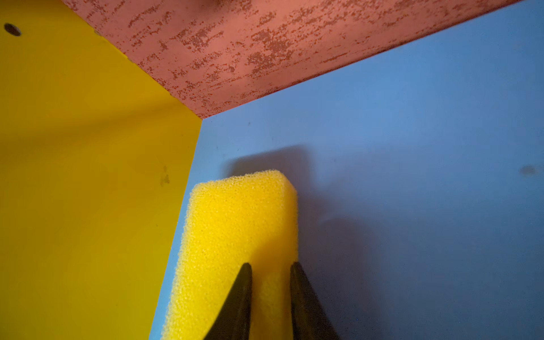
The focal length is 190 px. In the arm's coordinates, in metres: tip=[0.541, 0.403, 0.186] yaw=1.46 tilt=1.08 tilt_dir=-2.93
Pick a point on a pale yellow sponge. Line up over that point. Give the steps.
Pale yellow sponge: pixel (240, 222)
Spot straight below the gripper: (266, 274)
Error right in the image ~ -0.008 m
Error up in the image ~ 0.022 m
Image right, in the arm's axes = (cos(yaw), sin(yaw)) = (cos(1.46), sin(1.46)) = (0.111, 0.994)
Image up, in the arm's axes = (-sin(yaw), cos(yaw)) = (-0.994, 0.111)
Move = error right * image right + error up * image up = -0.008 * (0.111, 0.994) + 0.022 * (-0.994, 0.111) = (-0.023, -0.006) m
Goal = tip + move = (0.541, 0.403) + (-0.023, -0.006) = (0.518, 0.397) m
Distance to move = sqrt((-0.023)**2 + (-0.006)**2) = 0.024 m
Already lined up (within 0.02 m)? 0.024 >= 0.02, so no
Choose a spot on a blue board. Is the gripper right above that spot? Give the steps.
Blue board: pixel (405, 142)
Spot straight below the gripper: (266, 274)
Error right in the image ~ 0.078 m
Error up in the image ~ 0.059 m
Image right, in the arm's axes = (cos(yaw), sin(yaw)) = (cos(1.46), sin(1.46)) = (0.111, 0.994)
Image up, in the arm's axes = (-sin(yaw), cos(yaw)) = (-0.994, 0.111)
Move = error right * image right + error up * image up = 0.078 * (0.111, 0.994) + 0.059 * (-0.994, 0.111) = (-0.050, 0.084) m
Goal = tip + move = (0.541, 0.403) + (-0.050, 0.084) = (0.491, 0.487) m
Distance to move = sqrt((-0.050)**2 + 0.084**2) = 0.098 m
Lined up (within 0.02 m)? 0.098 >= 0.02, so no
